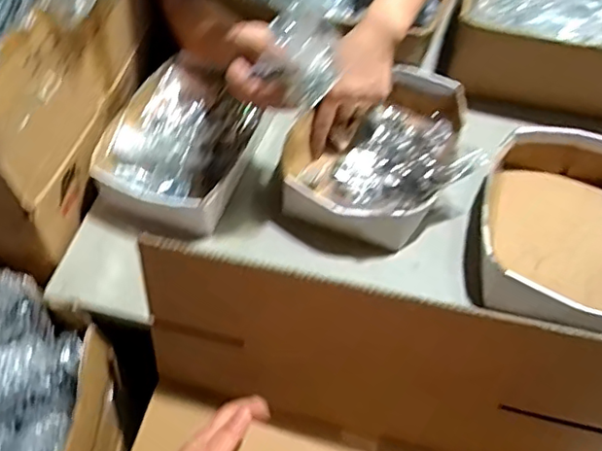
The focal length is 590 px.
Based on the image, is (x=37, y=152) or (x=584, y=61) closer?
(x=37, y=152)

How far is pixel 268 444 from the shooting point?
54.2 centimetres

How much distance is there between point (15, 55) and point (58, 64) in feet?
0.271

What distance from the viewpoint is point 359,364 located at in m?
0.669

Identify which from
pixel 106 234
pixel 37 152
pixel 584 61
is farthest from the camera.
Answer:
pixel 584 61

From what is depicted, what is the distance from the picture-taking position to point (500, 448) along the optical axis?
63.4cm

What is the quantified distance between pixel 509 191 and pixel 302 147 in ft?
0.904

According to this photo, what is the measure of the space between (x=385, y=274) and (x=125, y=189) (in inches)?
13.63

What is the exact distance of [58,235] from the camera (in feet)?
2.334

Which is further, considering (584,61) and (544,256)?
(584,61)

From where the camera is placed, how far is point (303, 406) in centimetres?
68.0

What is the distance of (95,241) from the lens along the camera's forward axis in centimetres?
70.0

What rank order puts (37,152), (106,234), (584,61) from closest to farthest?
1. (37,152)
2. (106,234)
3. (584,61)

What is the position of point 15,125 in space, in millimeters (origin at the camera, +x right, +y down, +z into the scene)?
(-298, -103, 596)

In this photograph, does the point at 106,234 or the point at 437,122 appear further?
the point at 437,122

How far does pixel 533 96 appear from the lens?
0.841 metres

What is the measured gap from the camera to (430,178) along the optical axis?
2.289ft

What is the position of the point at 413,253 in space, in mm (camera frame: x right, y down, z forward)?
(135, 34, 721)

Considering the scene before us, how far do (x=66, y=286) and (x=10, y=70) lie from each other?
0.842ft

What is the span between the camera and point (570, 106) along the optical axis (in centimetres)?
84.3

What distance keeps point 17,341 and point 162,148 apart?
300 mm

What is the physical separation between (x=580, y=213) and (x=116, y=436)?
64.7 centimetres

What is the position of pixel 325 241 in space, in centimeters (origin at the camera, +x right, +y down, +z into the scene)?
(2.9, 2.0, 73.9)
